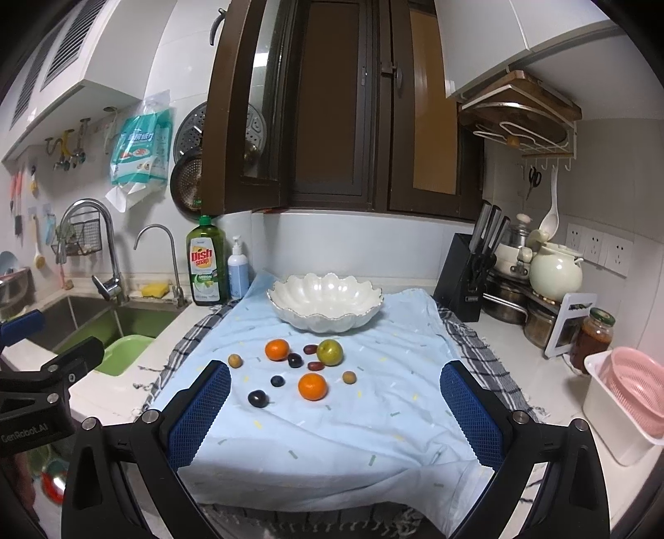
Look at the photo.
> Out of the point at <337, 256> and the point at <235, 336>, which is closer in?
Looks like the point at <235, 336>.
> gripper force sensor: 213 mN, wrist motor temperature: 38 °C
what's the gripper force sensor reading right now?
it reads 213 mN
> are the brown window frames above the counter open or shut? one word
open
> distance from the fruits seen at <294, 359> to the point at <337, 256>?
It's about 0.39 metres.
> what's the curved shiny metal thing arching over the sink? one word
faucet
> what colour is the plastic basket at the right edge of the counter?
the basket is pink.
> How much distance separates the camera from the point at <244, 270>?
Maybe 0.69 metres.
